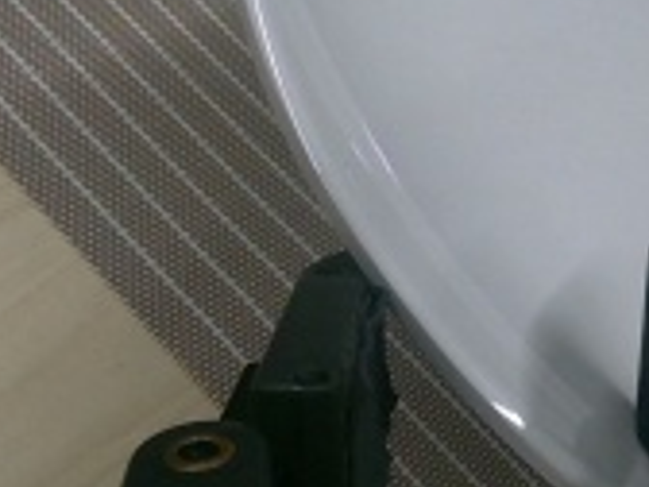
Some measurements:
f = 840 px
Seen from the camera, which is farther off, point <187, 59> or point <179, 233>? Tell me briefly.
Of point <187, 59> and point <179, 233>, the camera is farther from point <187, 59>.
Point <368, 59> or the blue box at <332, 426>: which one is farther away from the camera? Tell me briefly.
I'd need a view that shows the blue box, and this one doesn't.
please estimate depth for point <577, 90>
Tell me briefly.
Point <577, 90> has a depth from the camera of 14.9 cm.
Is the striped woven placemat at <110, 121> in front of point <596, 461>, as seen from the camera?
nope
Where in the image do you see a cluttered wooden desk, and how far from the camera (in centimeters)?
I don't see any cluttered wooden desk in this image.
